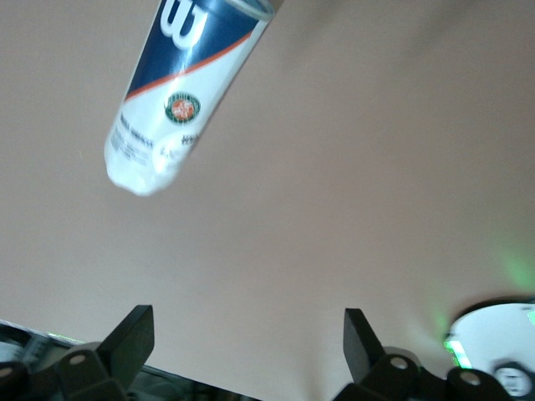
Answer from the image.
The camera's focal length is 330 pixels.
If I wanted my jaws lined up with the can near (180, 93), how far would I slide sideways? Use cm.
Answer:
left by 5.9 cm
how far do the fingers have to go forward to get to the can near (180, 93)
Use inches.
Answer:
around 3.9 in
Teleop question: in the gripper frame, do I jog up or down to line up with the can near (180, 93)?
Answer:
up
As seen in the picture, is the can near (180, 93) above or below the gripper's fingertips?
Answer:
above
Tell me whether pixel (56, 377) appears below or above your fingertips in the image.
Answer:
below
